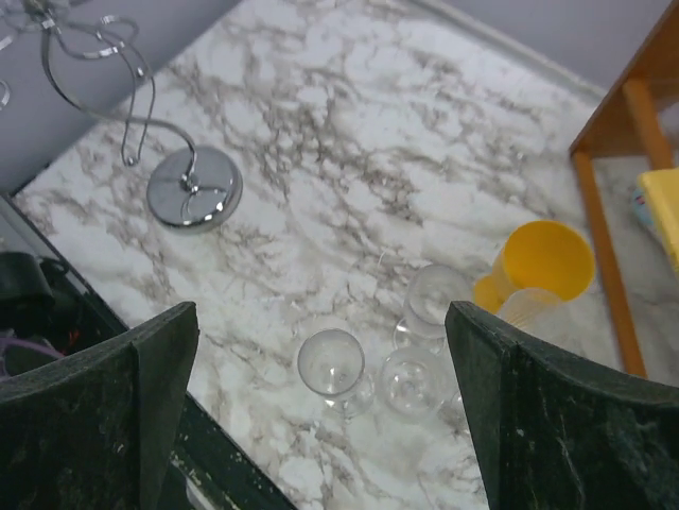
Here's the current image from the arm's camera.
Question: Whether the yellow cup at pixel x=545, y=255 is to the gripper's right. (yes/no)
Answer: yes

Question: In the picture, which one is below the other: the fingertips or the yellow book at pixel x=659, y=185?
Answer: the fingertips

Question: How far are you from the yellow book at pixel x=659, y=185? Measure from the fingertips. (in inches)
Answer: 15.9

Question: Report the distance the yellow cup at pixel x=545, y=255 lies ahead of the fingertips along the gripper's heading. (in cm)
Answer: 18.2

